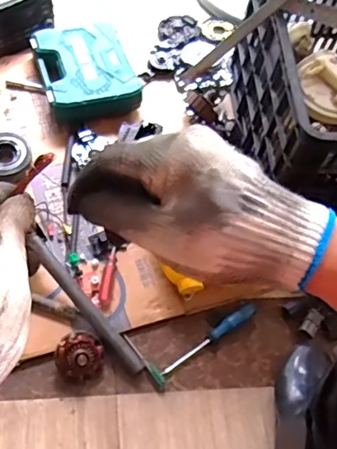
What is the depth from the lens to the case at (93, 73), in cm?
105.9
